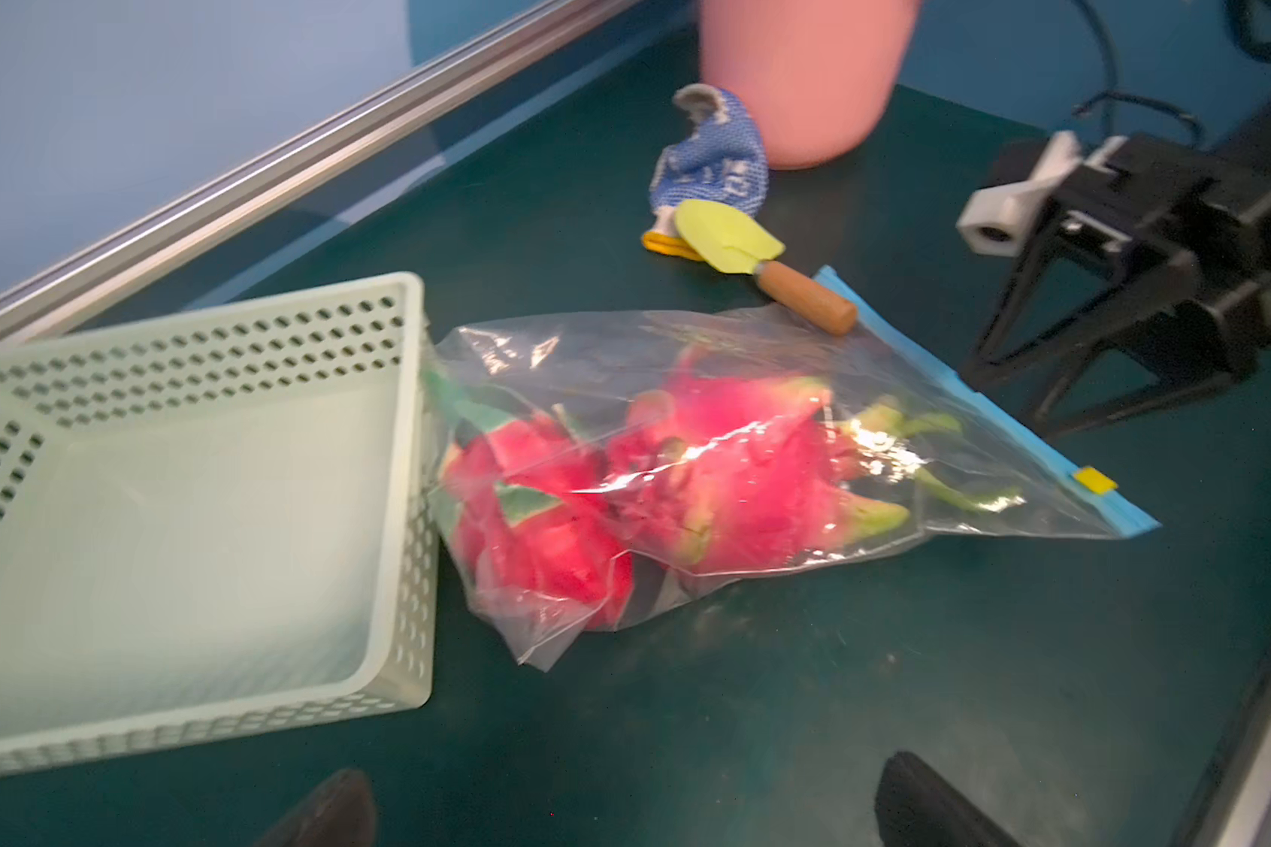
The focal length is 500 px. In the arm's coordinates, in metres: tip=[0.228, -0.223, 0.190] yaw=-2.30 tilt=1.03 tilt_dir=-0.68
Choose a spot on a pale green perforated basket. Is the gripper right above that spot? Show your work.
Pale green perforated basket: pixel (172, 564)
Where the gripper would land: (649, 799)
Offset right in the picture: about -0.300 m
Offset up in the picture: about 0.122 m
Picture right, in the arm's axes = (cos(yaw), sin(yaw)) = (cos(-2.30), sin(-2.30)) = (-0.666, -0.746)
Picture up, in the arm's axes = (-sin(yaw), cos(yaw)) = (0.746, -0.666)
Move = offset right * picture right + offset up * picture up = -0.300 * (-0.666, -0.746) + 0.122 * (0.746, -0.666) = (0.291, 0.143) m
Target = tip + move = (0.228, -0.223) + (0.291, 0.143) = (0.519, -0.080) m
Length of the move = sqrt(0.291^2 + 0.143^2) = 0.324 m
Lined up (within 0.02 m)? 0.324 >= 0.02, so no
